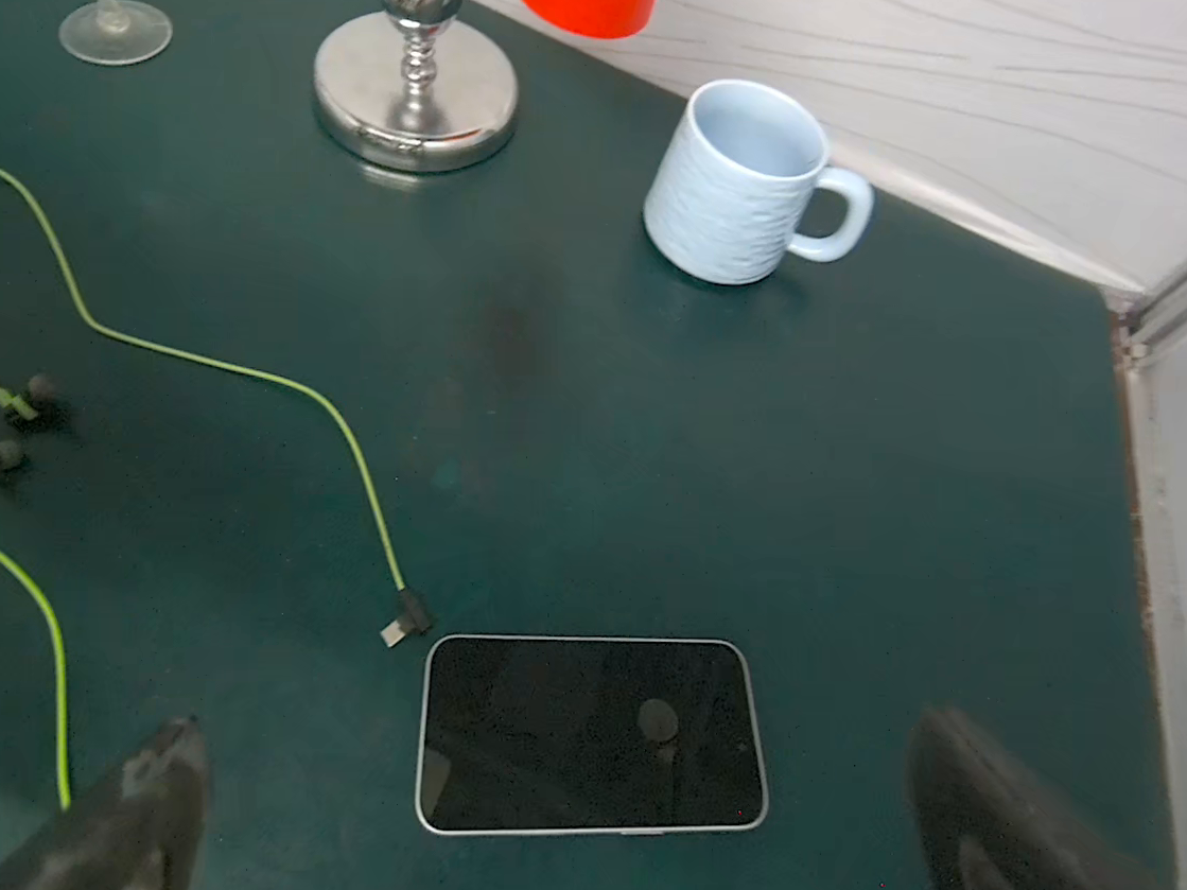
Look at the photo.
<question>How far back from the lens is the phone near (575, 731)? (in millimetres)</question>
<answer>about 321 millimetres</answer>
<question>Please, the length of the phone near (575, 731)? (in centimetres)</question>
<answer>about 15.7 centimetres</answer>
